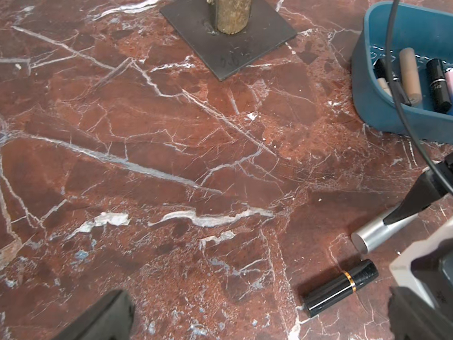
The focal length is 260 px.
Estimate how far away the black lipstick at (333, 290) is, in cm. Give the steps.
True size ≈ 8.1 cm
Opposite edges: (303, 309), (375, 265)
Apparent size = √((375 − 303)² + (309 − 265)²) = 84 px
Distance = focal length × true size / apparent size = 260 × 8.1 / 84 = 25.1 cm
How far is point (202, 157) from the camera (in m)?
0.297
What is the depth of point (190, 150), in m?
0.298
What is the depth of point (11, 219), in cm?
24.6
